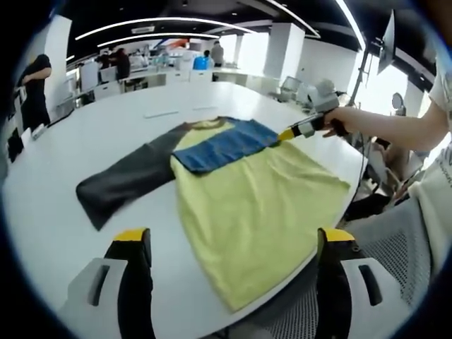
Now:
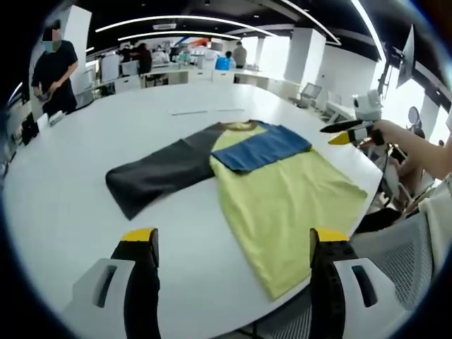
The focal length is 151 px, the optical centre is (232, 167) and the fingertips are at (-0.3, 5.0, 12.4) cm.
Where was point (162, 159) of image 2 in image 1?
[127, 165]
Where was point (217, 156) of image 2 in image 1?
[177, 157]
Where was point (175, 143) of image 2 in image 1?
[140, 148]
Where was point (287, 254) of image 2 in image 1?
[249, 261]
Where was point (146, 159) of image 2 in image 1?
[112, 167]
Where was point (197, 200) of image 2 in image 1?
[157, 206]
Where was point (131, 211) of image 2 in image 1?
[98, 221]
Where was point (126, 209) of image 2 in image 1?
[94, 220]
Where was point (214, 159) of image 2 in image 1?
[174, 161]
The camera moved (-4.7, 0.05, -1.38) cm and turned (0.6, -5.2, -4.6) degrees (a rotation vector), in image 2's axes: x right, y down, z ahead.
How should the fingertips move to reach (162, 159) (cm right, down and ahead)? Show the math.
In image 1: (127, 165)
Lens distortion: too large to triangulate
Depth ≈ 27.1 cm
Right of the camera ≈ -13.7 cm
Down from the camera ≈ -1.7 cm
Offset = (right, down, depth) - fingertips = (-13.7, -1.7, 27.1) - (-0.3, 5.0, 12.4) = (-13.4, -6.7, 14.7) cm
Between the fingers? no
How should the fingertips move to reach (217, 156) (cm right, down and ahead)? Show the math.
In image 1: (177, 157)
Lens distortion: too large to triangulate
Depth ≈ 29.2 cm
Right of the camera ≈ -3.1 cm
Down from the camera ≈ -2.3 cm
Offset = (right, down, depth) - fingertips = (-3.1, -2.3, 29.2) - (-0.3, 5.0, 12.4) = (-2.8, -7.3, 16.8) cm
Between the fingers? no
